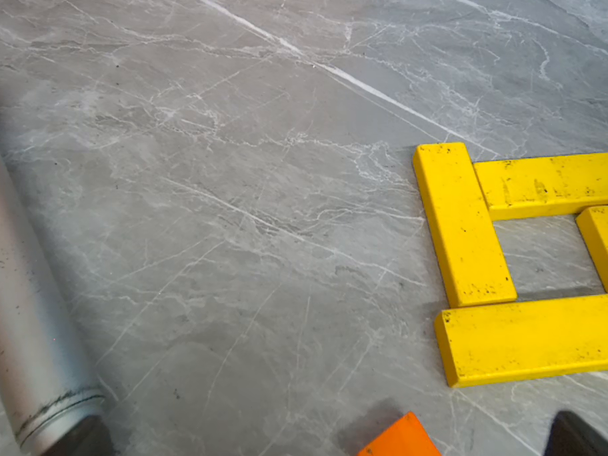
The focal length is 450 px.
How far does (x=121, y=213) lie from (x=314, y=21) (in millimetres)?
191

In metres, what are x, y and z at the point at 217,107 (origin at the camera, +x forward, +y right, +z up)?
(0.287, -0.055, 0.074)

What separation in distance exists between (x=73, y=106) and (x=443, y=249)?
0.239m

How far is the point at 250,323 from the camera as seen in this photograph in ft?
0.731

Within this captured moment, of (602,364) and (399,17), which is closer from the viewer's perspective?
(602,364)

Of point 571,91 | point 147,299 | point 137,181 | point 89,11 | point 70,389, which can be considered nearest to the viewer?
point 70,389

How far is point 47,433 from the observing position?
17.7 cm

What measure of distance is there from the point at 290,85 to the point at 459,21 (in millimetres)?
147

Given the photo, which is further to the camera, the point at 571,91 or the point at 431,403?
the point at 571,91

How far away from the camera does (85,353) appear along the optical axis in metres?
0.199

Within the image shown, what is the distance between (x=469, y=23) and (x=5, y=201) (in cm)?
31.9

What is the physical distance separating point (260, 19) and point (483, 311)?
0.813ft

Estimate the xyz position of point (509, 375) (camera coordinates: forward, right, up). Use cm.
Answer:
(19.7, 9.0, -5.9)

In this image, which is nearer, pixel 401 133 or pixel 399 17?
pixel 401 133

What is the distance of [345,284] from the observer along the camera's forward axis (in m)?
0.231

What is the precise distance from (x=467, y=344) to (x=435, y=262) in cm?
4.7

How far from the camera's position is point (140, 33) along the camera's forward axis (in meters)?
0.319

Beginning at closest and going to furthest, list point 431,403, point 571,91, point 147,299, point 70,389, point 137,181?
point 70,389
point 431,403
point 147,299
point 137,181
point 571,91

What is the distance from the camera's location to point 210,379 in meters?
0.212

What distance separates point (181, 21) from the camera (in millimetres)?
326

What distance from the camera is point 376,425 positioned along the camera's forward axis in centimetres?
20.3

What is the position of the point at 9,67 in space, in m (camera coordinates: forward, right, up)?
(0.302, -0.194, 0.101)

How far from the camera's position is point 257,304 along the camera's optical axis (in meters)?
0.227
